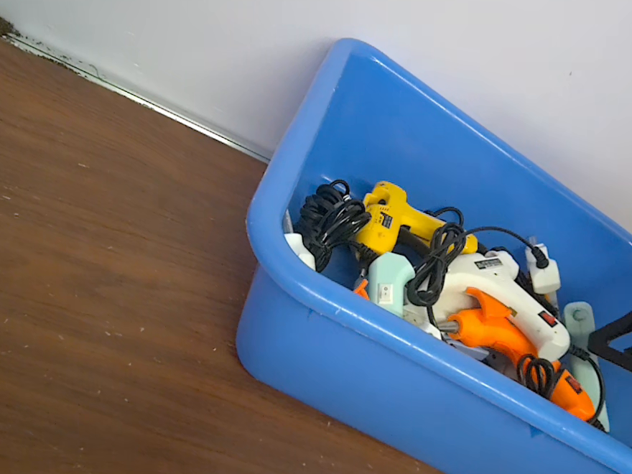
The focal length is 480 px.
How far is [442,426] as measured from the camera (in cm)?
29.5

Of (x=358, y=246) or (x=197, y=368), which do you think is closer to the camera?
(x=197, y=368)

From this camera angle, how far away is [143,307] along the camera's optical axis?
328 millimetres

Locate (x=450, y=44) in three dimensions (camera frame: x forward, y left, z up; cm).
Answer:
(44.2, -12.2, 15.9)

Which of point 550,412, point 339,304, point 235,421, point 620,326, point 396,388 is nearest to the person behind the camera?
point 339,304

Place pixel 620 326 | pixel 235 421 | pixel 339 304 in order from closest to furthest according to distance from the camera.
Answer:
pixel 339 304, pixel 235 421, pixel 620 326

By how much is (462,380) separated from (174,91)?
382mm

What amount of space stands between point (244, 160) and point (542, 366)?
315 millimetres

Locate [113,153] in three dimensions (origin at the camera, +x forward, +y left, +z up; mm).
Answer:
(405, 161, 60)

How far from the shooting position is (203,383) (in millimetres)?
311

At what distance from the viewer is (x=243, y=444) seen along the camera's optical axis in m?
0.296

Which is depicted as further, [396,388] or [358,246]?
[358,246]

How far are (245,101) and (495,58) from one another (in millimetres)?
239

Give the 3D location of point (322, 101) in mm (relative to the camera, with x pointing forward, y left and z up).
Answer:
(340, -6, 84)

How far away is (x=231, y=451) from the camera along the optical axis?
0.291 metres

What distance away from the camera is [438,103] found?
453mm

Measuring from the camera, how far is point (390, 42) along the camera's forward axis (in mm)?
444

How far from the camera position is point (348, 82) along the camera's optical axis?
0.439 meters

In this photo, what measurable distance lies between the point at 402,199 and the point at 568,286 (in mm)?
238

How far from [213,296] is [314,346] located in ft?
0.377

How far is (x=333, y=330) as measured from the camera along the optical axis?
25.5cm

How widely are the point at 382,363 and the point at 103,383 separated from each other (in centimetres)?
16.3

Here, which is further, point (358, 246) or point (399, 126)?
point (399, 126)
